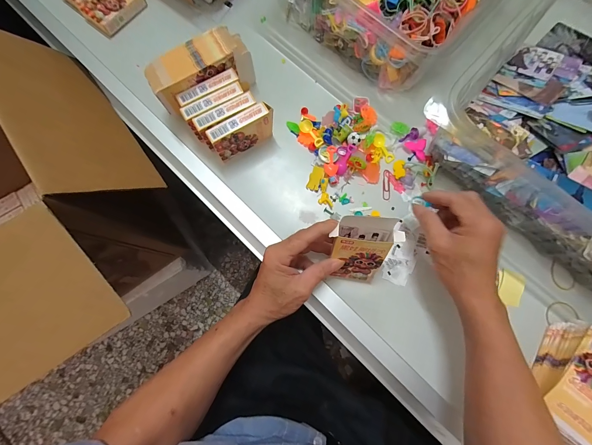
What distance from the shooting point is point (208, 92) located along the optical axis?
0.39 metres

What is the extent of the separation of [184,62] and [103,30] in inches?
9.25

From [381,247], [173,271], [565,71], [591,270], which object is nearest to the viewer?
[381,247]

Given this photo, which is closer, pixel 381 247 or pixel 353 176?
pixel 381 247

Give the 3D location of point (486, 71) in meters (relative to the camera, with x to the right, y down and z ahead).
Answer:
(0.282, -0.223, 0.403)

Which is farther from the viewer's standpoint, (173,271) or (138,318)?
(138,318)

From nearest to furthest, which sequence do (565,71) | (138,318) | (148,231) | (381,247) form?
(381,247) → (565,71) → (148,231) → (138,318)

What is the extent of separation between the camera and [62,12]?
1.606ft

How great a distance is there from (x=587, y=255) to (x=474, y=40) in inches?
13.01

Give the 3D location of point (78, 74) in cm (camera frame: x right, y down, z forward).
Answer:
(-38.7, -26.2, 48.5)

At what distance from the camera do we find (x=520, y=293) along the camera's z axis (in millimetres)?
386

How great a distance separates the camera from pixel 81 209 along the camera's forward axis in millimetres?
491

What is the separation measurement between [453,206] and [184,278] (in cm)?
97.6

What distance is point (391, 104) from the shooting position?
0.46 metres

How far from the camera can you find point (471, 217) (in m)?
0.30

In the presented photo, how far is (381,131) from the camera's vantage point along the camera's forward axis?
0.44m

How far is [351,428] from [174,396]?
0.30 meters

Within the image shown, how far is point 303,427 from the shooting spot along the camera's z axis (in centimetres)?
36.9

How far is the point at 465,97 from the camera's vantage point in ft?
1.37

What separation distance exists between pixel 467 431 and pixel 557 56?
55.7 centimetres

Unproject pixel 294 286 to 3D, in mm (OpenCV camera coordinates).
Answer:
(-2, 77, 327)

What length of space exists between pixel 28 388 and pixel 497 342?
143.1cm
